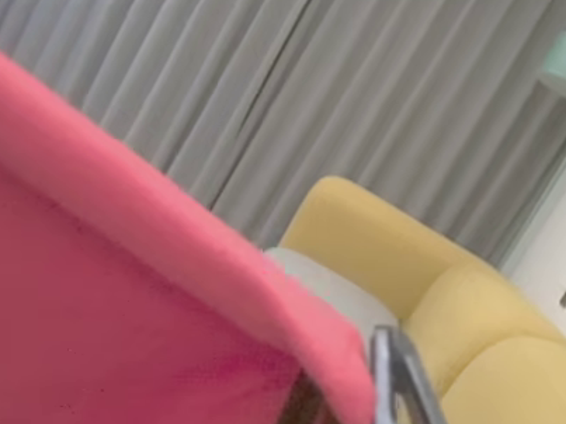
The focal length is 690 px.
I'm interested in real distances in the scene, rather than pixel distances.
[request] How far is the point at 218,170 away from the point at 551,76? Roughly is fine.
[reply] The Euclidean distance from the point at 218,170 to the point at 551,76 measures 6 ft.
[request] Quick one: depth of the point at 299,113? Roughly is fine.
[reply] The point at 299,113 has a depth from the camera of 12 ft.
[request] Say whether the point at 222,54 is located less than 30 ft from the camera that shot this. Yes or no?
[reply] Yes
